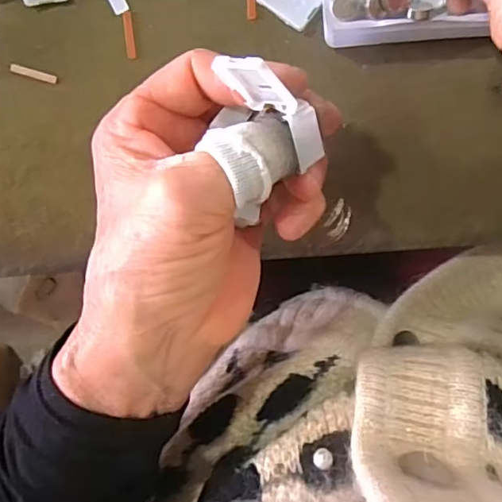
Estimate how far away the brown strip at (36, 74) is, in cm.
25.6
